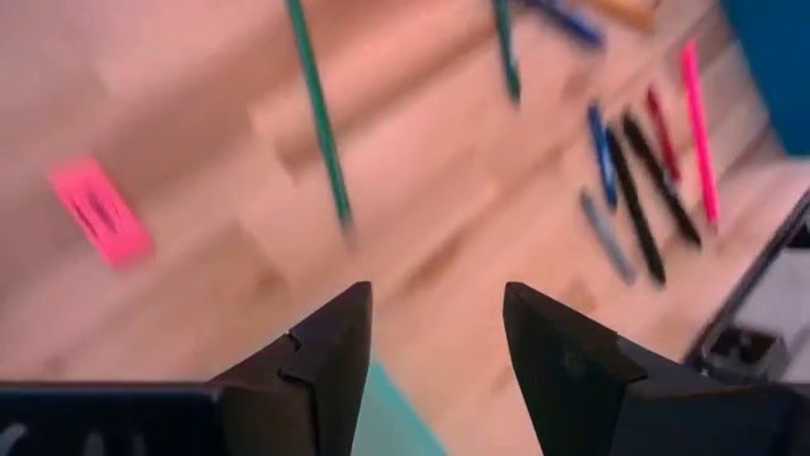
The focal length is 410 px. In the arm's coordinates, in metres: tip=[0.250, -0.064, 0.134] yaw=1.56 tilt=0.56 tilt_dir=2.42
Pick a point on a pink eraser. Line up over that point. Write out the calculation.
Pink eraser: at (89, 195)
Going straight down, the gripper lands at: (331, 277)
Error right in the picture ≈ -0.122 m
Error up in the picture ≈ 0.043 m
Picture right, in the arm's axes = (cos(yaw), sin(yaw)) = (cos(1.56), sin(1.56)) = (0.011, 1.000)
Picture up, in the arm's axes = (-sin(yaw), cos(yaw)) = (-1.000, 0.011)
Move = error right * picture right + error up * picture up = -0.122 * (0.011, 1.000) + 0.043 * (-1.000, 0.011) = (-0.044, -0.122) m
New position = tip + move = (0.250, -0.064) + (-0.044, -0.122) = (0.206, -0.186) m
Distance to move = sqrt((-0.044)^2 + (-0.122)^2) = 0.130 m
Lined up already (within 0.02 m)? 0.130 >= 0.02, so no
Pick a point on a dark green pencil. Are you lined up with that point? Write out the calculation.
Dark green pencil: at (324, 128)
Going straight down, the gripper lands at: (331, 277)
Error right in the picture ≈ -0.006 m
Error up in the picture ≈ 0.090 m
Picture right, in the arm's axes = (cos(yaw), sin(yaw)) = (cos(1.56), sin(1.56)) = (0.011, 1.000)
Picture up, in the arm's axes = (-sin(yaw), cos(yaw)) = (-1.000, 0.011)
Move = error right * picture right + error up * picture up = -0.006 * (0.011, 1.000) + 0.090 * (-1.000, 0.011) = (-0.090, -0.005) m
New position = tip + move = (0.250, -0.064) + (-0.090, -0.005) = (0.160, -0.069) m
Distance to move = sqrt((-0.090)^2 + (-0.005)^2) = 0.090 m
Lined up (within 0.02 m)? 0.090 >= 0.02, so no
